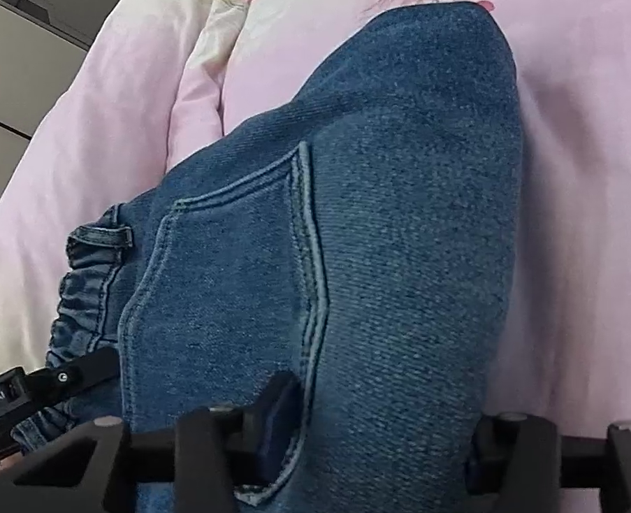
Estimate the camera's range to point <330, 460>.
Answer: 4.2 inches
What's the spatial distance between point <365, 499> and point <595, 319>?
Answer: 3.2 inches
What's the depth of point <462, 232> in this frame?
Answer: 4.4 inches
